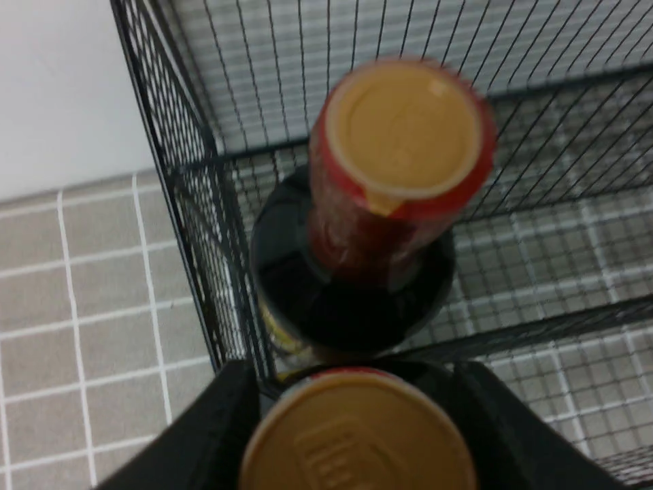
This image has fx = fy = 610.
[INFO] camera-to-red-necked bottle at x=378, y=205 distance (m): 0.107
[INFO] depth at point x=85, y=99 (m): 0.330
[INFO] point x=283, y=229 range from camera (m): 0.176
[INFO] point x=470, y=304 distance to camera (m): 0.395
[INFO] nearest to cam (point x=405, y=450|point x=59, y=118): point x=405, y=450
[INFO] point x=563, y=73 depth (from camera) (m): 0.422
